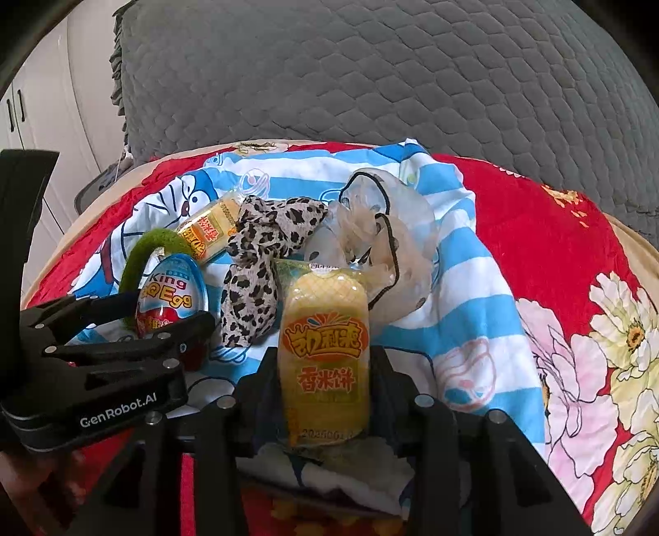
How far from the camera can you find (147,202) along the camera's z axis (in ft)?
0.70

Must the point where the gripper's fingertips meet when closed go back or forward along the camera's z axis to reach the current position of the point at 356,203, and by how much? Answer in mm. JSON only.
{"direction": "forward", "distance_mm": 30}

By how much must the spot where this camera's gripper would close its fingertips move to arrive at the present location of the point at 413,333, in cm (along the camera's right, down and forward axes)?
(5.0, -1.0, 1.4)

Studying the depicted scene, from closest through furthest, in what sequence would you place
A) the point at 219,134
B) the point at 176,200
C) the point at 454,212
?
1. the point at 454,212
2. the point at 176,200
3. the point at 219,134

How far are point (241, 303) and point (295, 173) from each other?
151mm

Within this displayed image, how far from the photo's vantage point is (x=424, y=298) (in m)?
0.14

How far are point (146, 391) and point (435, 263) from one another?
0.15 m

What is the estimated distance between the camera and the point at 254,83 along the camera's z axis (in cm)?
35.5

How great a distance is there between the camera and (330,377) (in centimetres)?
9.8

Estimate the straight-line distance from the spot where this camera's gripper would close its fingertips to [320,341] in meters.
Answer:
0.03

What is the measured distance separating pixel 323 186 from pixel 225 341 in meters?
0.16

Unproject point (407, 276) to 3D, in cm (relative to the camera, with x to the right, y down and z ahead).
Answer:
(4.1, -0.6, 12.4)

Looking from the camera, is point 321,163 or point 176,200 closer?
point 321,163

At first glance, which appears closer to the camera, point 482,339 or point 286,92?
point 482,339

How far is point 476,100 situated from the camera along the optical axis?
28.5 cm

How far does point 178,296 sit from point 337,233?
10.8cm

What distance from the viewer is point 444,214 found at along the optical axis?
14.8cm

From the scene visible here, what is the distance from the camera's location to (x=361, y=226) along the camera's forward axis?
0.15 m

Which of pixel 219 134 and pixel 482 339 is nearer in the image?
pixel 482 339

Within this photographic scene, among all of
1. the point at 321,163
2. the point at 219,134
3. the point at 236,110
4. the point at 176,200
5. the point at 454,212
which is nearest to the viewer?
the point at 454,212

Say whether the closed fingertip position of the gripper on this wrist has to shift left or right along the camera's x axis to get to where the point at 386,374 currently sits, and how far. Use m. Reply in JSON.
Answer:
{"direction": "right", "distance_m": 0.022}

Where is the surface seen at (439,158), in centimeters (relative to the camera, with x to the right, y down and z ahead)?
(15.7, -18.1, 29.5)

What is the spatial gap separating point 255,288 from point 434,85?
43.7 centimetres

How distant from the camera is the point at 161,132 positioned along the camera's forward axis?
1.469 feet

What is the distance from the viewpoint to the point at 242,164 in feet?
0.78

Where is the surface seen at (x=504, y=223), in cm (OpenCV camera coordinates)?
(17.3, -6.3, 19.7)

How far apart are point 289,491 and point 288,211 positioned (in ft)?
0.47
